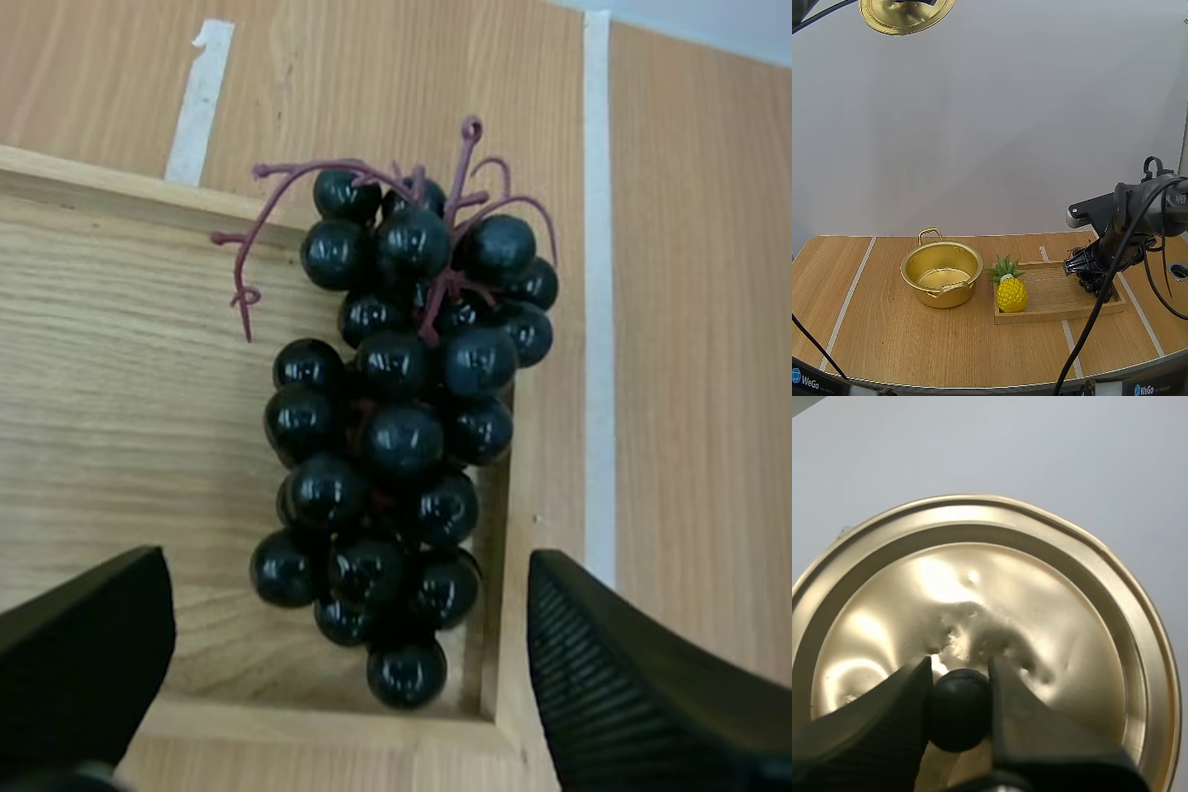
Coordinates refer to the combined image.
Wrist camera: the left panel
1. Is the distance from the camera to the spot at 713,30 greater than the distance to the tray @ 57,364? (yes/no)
Yes
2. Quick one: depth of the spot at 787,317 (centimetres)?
Approximately 26.9 cm
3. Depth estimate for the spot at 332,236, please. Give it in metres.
Approximately 0.178 m
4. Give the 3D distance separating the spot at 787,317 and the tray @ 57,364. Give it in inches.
Approximately 11.2 in
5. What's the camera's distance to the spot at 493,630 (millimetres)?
Approximately 193 mm
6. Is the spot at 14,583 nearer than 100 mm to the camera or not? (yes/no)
No
